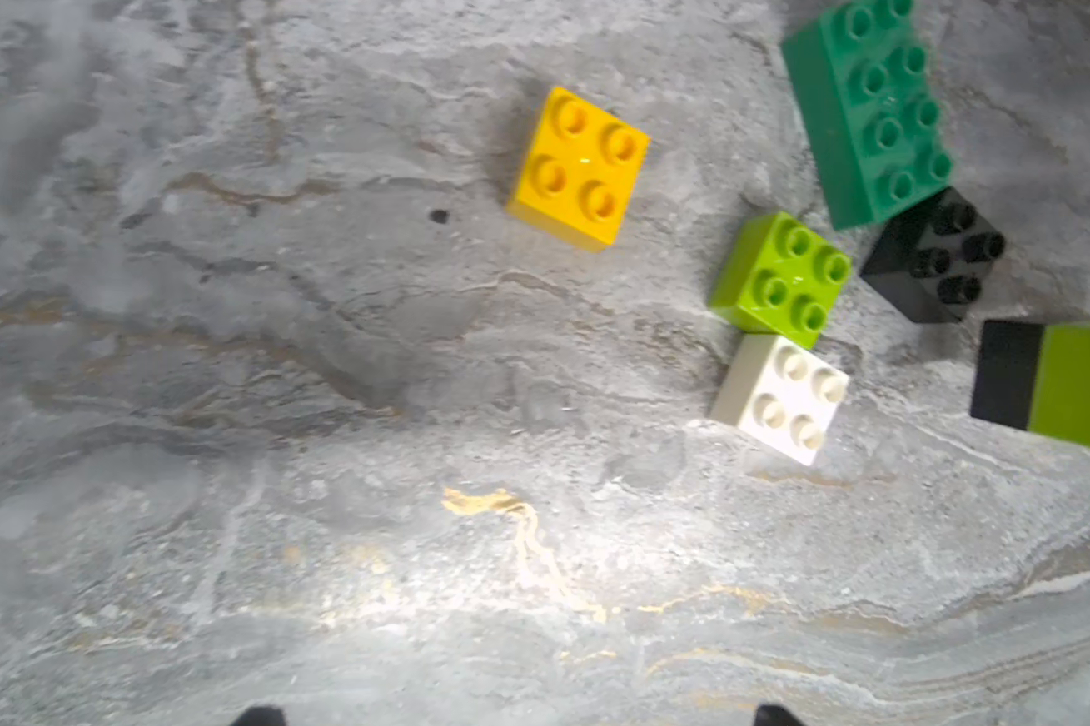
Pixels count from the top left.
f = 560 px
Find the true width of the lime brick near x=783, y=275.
1.4in
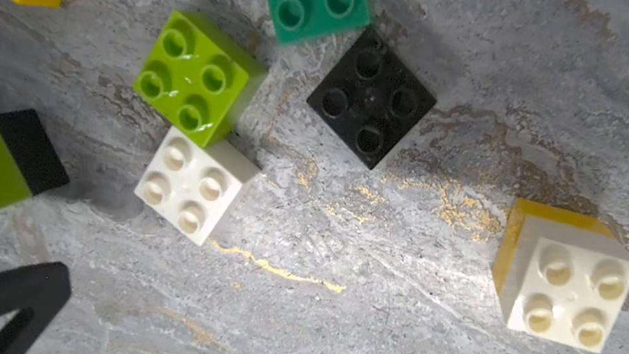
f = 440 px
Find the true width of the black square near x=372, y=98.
1.2in
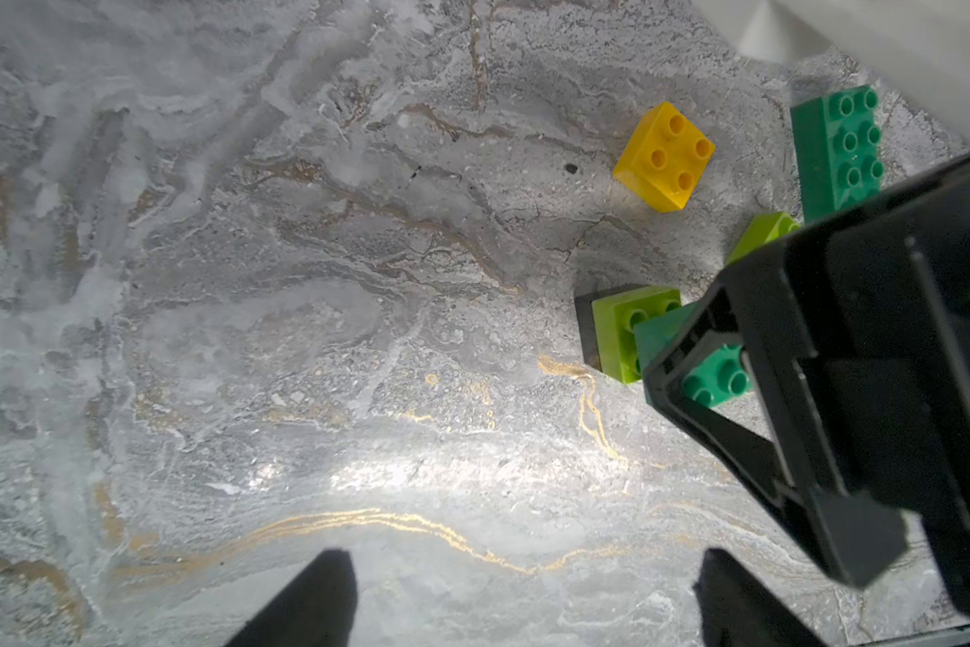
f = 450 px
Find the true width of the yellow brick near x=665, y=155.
1.4in
